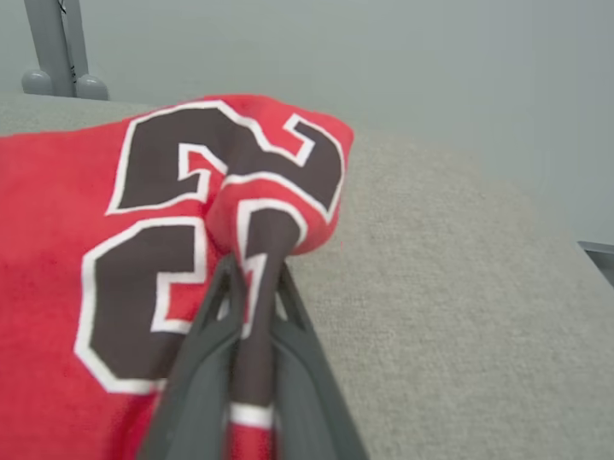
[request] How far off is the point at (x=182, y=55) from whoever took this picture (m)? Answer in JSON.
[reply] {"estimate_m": 0.514}
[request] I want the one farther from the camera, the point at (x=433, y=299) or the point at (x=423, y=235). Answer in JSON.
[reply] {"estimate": "point at (x=423, y=235)"}
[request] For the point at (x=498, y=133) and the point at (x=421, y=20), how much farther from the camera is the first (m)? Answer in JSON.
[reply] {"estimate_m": 0.111}
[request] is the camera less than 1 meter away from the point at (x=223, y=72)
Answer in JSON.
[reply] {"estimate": true}
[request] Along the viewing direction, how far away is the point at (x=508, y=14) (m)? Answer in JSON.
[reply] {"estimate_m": 0.520}
